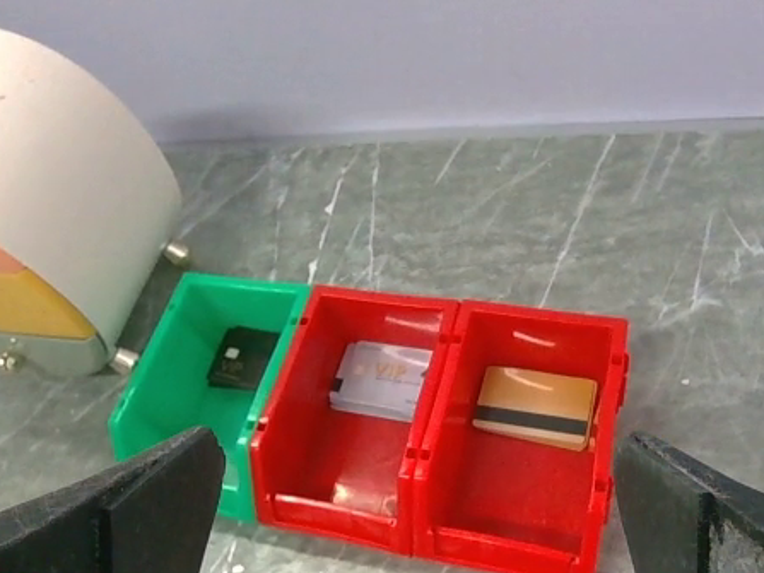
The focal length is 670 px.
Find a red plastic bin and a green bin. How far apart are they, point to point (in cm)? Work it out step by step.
Red plastic bin: at (510, 507), depth ≈ 48.9 cm
Green bin: at (168, 395), depth ≈ 54.1 cm
Gap in the image plane ≈ 28.1 cm
Depth gap = 54.1 - 48.9 = 5.2 cm
Distance = √(gap in the image plane² + depth gap²) = √(28.1² + 5.2²) = 28.6 cm
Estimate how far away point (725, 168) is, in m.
0.61
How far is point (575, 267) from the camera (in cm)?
58.7
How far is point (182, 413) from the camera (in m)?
0.56
